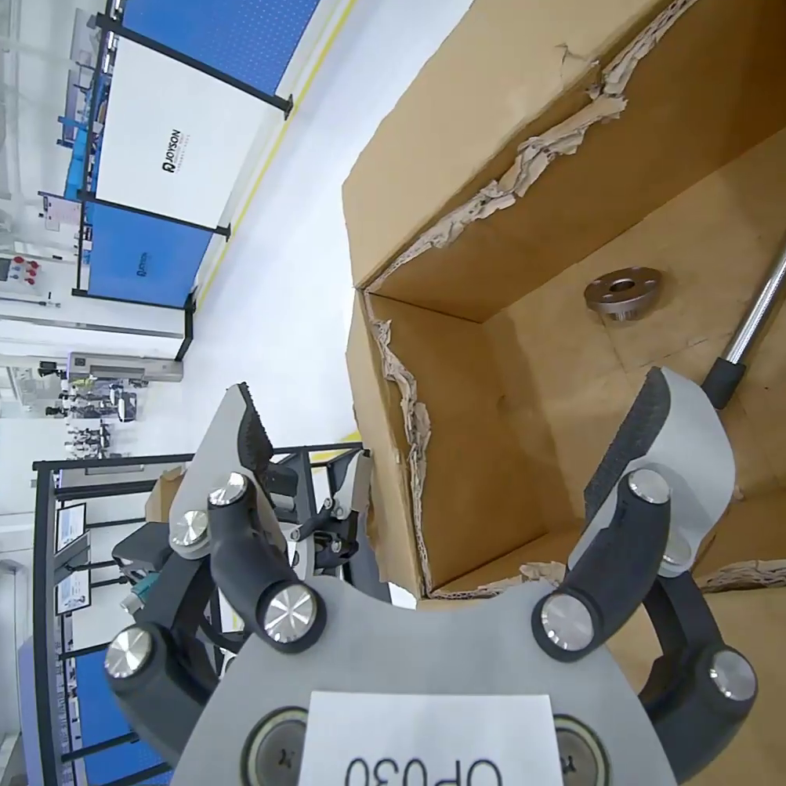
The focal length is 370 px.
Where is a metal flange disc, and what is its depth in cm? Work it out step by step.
Location: (623, 295)
Edges: (584, 299), (661, 291)
Span in the image = √((661 - 584)² + (299 - 291)²) = 77 px
Real span ≈ 5.8 cm
Depth = focal length × real span / span in the image = 370 × 5.8 / 77 = 27.9 cm
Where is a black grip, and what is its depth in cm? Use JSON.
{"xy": [725, 382], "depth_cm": 24.4}
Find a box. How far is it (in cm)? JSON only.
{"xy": [650, 139], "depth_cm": 22.8}
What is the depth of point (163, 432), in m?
3.90
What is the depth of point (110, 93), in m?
2.26
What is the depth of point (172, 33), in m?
2.08
